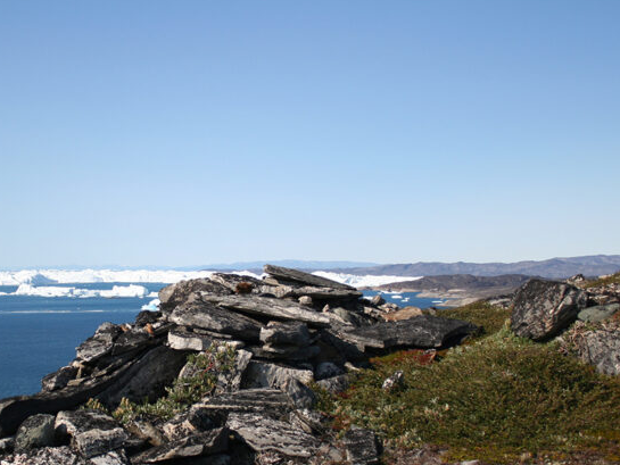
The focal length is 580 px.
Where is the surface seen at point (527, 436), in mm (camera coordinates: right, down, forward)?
(6059, 5900, 17495)

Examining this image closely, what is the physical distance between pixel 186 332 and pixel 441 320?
40.6 feet

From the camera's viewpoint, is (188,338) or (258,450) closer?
(258,450)

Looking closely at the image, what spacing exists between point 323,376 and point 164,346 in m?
6.43

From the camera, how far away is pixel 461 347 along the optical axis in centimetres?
2655

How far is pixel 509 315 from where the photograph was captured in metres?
31.2

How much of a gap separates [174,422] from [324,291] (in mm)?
13282

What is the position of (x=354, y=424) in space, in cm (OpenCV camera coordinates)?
(135, 616, 1851)

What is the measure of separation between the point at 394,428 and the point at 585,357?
359 inches

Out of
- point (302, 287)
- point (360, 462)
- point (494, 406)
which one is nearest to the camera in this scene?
point (360, 462)

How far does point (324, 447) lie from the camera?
55.1 feet

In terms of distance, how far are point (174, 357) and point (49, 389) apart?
4724 millimetres

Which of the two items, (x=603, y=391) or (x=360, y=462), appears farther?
(x=603, y=391)

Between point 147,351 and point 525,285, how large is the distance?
57.0 ft

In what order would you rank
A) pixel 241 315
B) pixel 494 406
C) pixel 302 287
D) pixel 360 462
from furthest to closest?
pixel 302 287 → pixel 241 315 → pixel 494 406 → pixel 360 462

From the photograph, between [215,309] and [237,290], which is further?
[237,290]

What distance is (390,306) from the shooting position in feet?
121

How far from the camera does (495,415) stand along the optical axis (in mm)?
19040

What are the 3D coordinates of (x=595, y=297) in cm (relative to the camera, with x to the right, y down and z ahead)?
(1156, 289, 2660)

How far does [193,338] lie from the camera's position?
70.5 ft

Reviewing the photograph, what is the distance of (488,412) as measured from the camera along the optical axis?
19.3m

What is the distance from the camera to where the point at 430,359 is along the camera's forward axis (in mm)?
25295

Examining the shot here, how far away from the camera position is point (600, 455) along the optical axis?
52.7 ft
